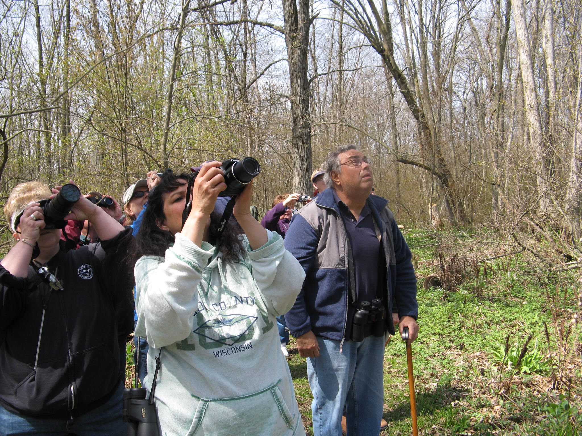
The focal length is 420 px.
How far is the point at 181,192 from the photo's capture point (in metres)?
1.64

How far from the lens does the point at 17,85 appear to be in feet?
20.5

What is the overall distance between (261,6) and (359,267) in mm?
9910

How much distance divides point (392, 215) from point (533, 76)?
643 cm

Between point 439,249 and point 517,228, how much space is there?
56.5 inches

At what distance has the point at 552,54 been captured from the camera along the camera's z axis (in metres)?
7.23

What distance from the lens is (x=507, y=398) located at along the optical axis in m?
3.31

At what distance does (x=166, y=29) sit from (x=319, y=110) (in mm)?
8382

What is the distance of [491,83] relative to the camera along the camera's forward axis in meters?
14.0

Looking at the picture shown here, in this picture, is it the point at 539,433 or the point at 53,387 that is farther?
the point at 539,433

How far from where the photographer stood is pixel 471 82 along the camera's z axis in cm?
1655

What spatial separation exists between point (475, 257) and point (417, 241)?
3.99m

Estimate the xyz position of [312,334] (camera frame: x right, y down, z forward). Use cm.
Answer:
(12, 66, 238)

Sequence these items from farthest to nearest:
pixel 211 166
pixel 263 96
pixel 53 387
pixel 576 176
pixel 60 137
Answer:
pixel 263 96, pixel 60 137, pixel 576 176, pixel 53 387, pixel 211 166

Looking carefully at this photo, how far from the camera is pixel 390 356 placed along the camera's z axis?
4570mm

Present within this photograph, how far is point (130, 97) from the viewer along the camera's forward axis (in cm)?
605

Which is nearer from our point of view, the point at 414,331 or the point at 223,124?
the point at 414,331

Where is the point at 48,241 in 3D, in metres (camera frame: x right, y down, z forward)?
(-1.14, 0.11, 1.98)

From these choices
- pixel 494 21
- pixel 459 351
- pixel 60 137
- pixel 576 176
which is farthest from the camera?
pixel 494 21

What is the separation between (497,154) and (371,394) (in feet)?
23.6

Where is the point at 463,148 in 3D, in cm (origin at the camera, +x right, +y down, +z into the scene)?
(576, -233, 1415)

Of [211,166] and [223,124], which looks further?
[223,124]

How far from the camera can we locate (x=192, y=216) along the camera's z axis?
1.37m
